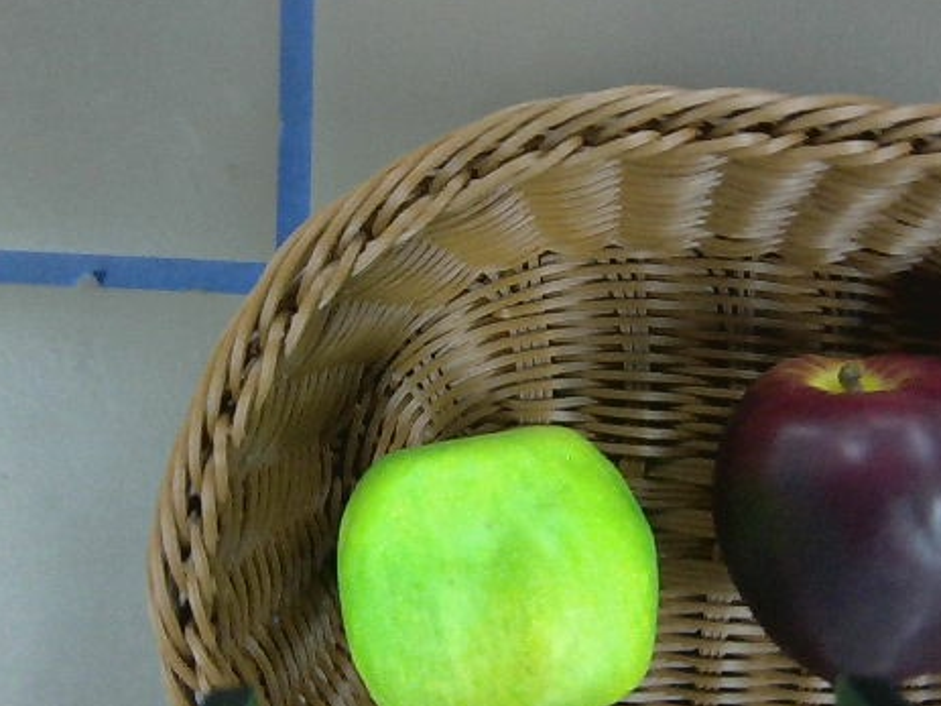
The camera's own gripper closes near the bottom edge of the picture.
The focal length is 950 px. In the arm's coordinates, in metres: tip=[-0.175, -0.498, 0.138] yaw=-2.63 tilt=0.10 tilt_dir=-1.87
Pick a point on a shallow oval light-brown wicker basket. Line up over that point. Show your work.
Shallow oval light-brown wicker basket: at (586, 261)
Spot straight below the gripper: (508, 607)
Offset right in the picture: about 0.031 m
Offset up in the picture: about 0.081 m
Picture right, in the arm's axes = (cos(yaw), sin(yaw)) = (cos(-2.63), sin(-2.63)) = (-0.872, -0.490)
Picture up, in the arm's axes = (-sin(yaw), cos(yaw)) = (0.490, -0.872)
Move = offset right * picture right + offset up * picture up = 0.031 * (-0.872, -0.490) + 0.081 * (0.490, -0.872) = (0.013, -0.086) m
Goal = tip + move = (-0.175, -0.498) + (0.013, -0.086) = (-0.162, -0.584) m
Distance to move = sqrt(0.013^2 + (-0.086)^2) = 0.087 m
Lined up to begin with (within 0.02 m)? 0.087 >= 0.02, so no
